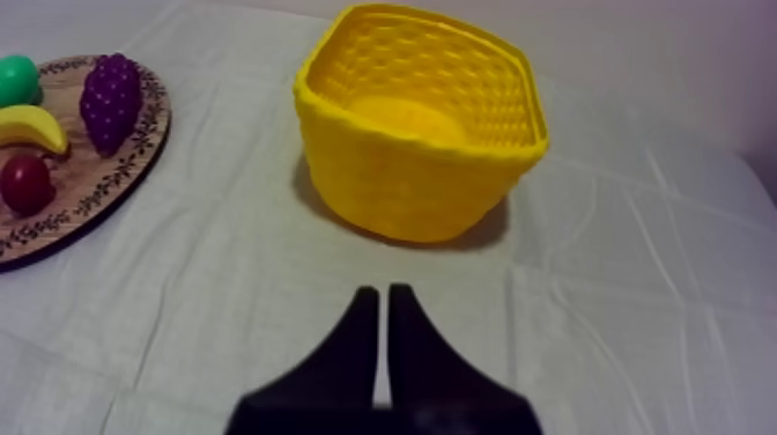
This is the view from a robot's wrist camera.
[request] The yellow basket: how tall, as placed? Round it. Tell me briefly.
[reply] It stands 4 in high.
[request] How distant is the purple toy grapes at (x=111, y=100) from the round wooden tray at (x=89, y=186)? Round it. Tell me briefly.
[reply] Straight line: 3 in.
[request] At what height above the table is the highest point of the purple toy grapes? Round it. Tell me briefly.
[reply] Its top is 2 in up.
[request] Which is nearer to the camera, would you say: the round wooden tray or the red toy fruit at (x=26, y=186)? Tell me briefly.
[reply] That would be the red toy fruit.
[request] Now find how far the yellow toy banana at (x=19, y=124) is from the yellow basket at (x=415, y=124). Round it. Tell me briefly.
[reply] Around 16 in, point to point.
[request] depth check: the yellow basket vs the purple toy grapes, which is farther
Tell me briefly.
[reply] The yellow basket is the more distant one.
